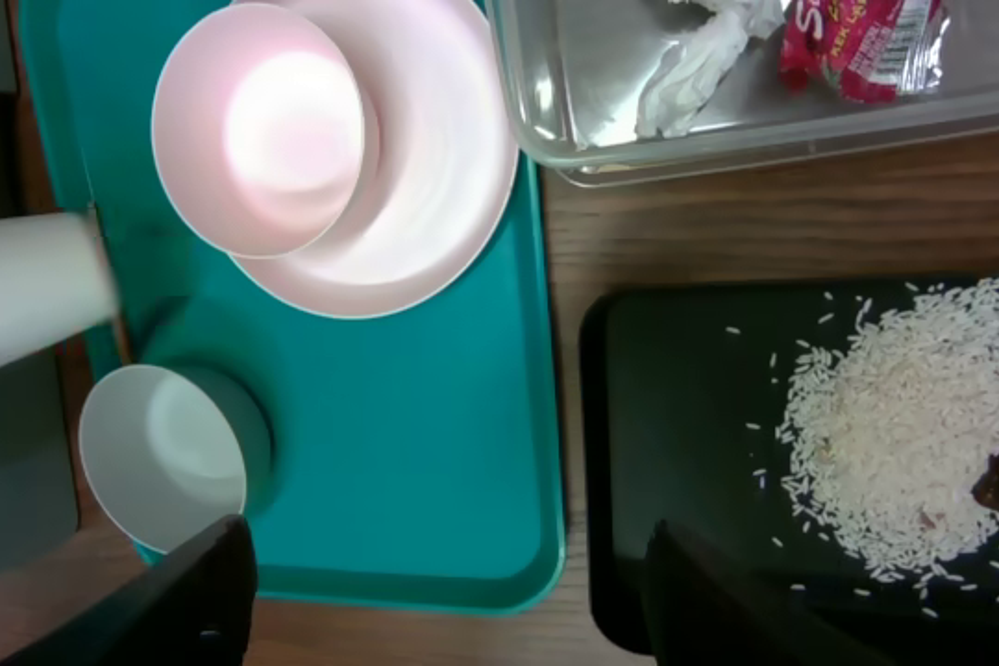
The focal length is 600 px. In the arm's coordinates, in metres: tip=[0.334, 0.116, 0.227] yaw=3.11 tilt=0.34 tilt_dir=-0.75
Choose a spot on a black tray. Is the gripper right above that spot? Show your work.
Black tray: at (679, 385)
Going straight down, the gripper lands at: (566, 309)
Gap right in the image ≈ 0.059 m
Gap up in the image ≈ -0.036 m
Image right, in the arm's axes = (cos(yaw), sin(yaw)) = (cos(3.11), sin(3.11)) = (-1.000, 0.032)
Image up, in the arm's axes = (-sin(yaw), cos(yaw)) = (-0.032, -1.000)
Move = gap right * image right + gap up * image up = 0.059 * (-1.000, 0.032) + (-0.036) * (-0.032, -1.000) = (-0.058, 0.038) m
Target = tip + move = (0.334, 0.116) + (-0.058, 0.038) = (0.276, 0.154) m
Distance to move = sqrt((-0.058)^2 + 0.038^2) = 0.069 m
Lined up (within 0.02 m)? 0.069 >= 0.02, so no
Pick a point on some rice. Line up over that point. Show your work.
Rice: at (905, 409)
Going straight down, the gripper lands at: (566, 309)
Gap right in the image ≈ 0.157 m
Gap up in the image ≈ -0.037 m
Image right, in the arm's axes = (cos(yaw), sin(yaw)) = (cos(3.11), sin(3.11)) = (-1.000, 0.032)
Image up, in the arm's axes = (-sin(yaw), cos(yaw)) = (-0.032, -1.000)
Move = gap right * image right + gap up * image up = 0.157 * (-1.000, 0.032) + (-0.037) * (-0.032, -1.000) = (-0.156, 0.042) m
Target = tip + move = (0.334, 0.116) + (-0.156, 0.042) = (0.178, 0.158) m
Distance to move = sqrt((-0.156)^2 + 0.042^2) = 0.162 m
Lined up already (within 0.02 m)? 0.162 >= 0.02, so no
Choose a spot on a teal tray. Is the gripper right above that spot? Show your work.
Teal tray: at (404, 518)
Going straight down, the gripper lands at: (566, 309)
Gap right in the image ≈ -0.092 m
Gap up in the image ≈ -0.134 m
Image right, in the arm's axes = (cos(yaw), sin(yaw)) = (cos(3.11), sin(3.11)) = (-1.000, 0.032)
Image up, in the arm's axes = (-sin(yaw), cos(yaw)) = (-0.032, -1.000)
Move = gap right * image right + gap up * image up = -0.092 * (-1.000, 0.032) + (-0.134) * (-0.032, -1.000) = (0.096, 0.131) m
Target = tip + move = (0.334, 0.116) + (0.096, 0.131) = (0.430, 0.247) m
Distance to move = sqrt(0.096^2 + 0.131^2) = 0.162 m
Lined up (within 0.02 m)? 0.162 >= 0.02, so no
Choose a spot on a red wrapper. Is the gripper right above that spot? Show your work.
Red wrapper: at (861, 43)
Going straight down, the gripper lands at: (566, 309)
Gap right in the image ≈ 0.112 m
Gap up in the image ≈ 0.117 m
Image right, in the arm's axes = (cos(yaw), sin(yaw)) = (cos(3.11), sin(3.11)) = (-1.000, 0.032)
Image up, in the arm's axes = (-sin(yaw), cos(yaw)) = (-0.032, -1.000)
Move = gap right * image right + gap up * image up = 0.112 * (-1.000, 0.032) + 0.117 * (-0.032, -1.000) = (-0.116, -0.113) m
Target = tip + move = (0.334, 0.116) + (-0.116, -0.113) = (0.218, 0.003) m
Distance to move = sqrt((-0.116)^2 + (-0.113)^2) = 0.162 m
Lined up (within 0.02 m)? 0.162 >= 0.02, so no
